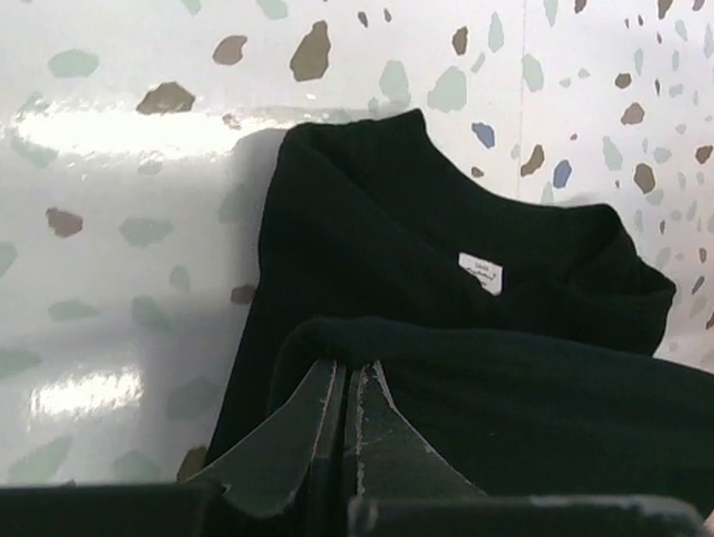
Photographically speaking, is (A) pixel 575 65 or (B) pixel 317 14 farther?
(A) pixel 575 65

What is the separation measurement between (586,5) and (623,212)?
0.372 ft

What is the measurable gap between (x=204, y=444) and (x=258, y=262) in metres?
0.071

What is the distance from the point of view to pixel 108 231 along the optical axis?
0.661 feet

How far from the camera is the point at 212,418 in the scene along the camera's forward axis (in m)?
0.228

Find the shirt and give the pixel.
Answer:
(496,355)

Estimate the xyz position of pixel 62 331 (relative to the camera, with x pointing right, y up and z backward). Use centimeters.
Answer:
(-9.5, -2.1, -19.9)

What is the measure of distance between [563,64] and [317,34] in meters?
0.136

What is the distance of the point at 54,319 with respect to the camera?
19.7cm

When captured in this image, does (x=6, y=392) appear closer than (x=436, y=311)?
Yes

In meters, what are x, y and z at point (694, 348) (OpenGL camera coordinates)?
(0.225, -0.054, -0.390)

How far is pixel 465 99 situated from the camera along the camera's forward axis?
26.8cm

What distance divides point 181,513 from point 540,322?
28.2 cm

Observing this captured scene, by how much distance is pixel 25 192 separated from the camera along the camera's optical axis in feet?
0.617

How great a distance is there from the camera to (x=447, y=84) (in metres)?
0.262

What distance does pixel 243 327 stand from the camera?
22.9 cm

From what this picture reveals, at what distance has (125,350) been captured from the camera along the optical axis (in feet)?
0.686

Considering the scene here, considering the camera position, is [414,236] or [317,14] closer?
[317,14]
